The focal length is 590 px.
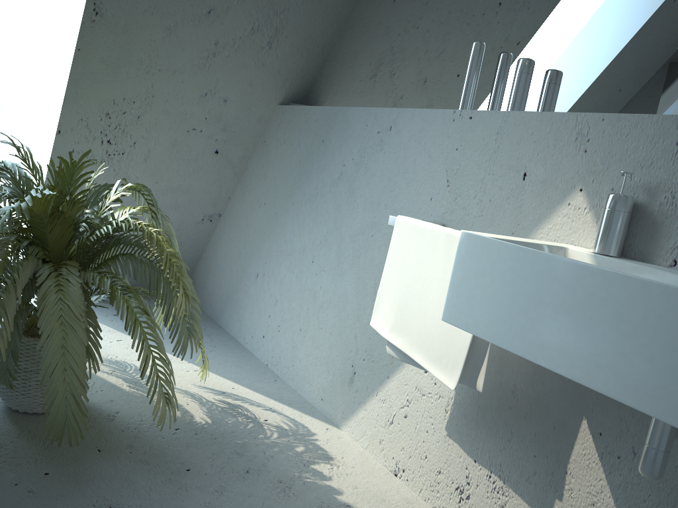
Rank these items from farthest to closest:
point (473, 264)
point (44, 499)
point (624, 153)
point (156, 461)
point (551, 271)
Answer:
1. point (156, 461)
2. point (44, 499)
3. point (624, 153)
4. point (473, 264)
5. point (551, 271)

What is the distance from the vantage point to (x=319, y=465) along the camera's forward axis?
1951 mm

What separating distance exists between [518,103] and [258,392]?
1529 millimetres

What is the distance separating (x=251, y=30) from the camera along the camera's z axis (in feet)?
8.34

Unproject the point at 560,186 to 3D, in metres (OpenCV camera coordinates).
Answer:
(0.58, -0.18, 1.53)

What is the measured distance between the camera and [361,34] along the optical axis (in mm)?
2551

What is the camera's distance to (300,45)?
2680 mm

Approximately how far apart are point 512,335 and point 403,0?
1.67m

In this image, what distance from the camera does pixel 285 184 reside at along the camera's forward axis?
2772 mm

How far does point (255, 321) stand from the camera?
115 inches

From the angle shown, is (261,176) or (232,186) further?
(232,186)

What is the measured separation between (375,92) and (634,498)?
1732 millimetres

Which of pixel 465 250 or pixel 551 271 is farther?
pixel 465 250

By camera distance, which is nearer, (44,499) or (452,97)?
(44,499)

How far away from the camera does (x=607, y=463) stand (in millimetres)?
1369

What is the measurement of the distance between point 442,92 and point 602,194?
0.84 meters

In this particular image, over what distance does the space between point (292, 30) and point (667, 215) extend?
6.06ft

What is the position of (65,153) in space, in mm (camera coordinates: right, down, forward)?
(-1266, -467, 2714)

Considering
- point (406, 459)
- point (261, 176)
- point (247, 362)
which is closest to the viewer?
point (406, 459)

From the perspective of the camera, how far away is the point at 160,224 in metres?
2.28

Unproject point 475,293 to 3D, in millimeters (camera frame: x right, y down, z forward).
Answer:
(283, 82, 1215)

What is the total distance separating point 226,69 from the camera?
2.65m

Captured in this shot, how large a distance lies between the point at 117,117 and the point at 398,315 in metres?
1.71
